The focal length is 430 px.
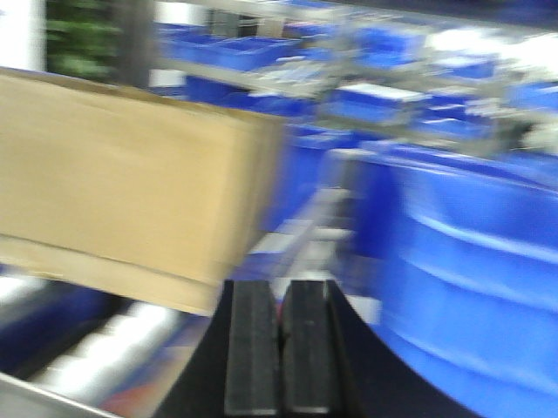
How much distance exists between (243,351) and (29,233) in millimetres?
398

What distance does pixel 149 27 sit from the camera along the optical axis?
0.85 metres

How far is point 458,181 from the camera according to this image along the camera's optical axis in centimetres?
59.5

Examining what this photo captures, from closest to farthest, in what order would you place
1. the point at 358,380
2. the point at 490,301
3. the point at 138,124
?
the point at 358,380 → the point at 490,301 → the point at 138,124

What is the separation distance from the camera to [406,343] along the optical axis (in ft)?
1.00

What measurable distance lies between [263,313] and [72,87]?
37.0 cm

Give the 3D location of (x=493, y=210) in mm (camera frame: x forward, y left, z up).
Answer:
(589, -290, -21)

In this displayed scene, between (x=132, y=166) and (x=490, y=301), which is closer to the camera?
(x=490, y=301)

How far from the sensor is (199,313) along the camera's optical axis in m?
0.40

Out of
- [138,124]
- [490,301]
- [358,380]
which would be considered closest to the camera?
[358,380]

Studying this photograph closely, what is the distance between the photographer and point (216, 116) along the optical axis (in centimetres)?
37.9

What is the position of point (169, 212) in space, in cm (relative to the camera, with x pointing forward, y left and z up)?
(40.0, 10.4, -1.7)

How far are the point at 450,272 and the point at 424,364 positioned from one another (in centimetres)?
7.5

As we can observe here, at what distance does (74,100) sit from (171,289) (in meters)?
0.20

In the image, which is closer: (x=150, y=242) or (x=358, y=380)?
(x=358, y=380)

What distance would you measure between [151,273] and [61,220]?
9.6 cm

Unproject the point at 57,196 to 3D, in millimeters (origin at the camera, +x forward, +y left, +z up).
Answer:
(397, 206, -1)

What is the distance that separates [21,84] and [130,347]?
27.6 centimetres

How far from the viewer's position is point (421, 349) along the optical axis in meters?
0.30

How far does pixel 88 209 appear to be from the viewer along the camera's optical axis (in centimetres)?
39.8

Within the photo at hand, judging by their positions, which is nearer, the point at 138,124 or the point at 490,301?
the point at 490,301

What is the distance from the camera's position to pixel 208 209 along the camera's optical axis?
398 mm

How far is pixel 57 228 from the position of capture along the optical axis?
1.322 ft
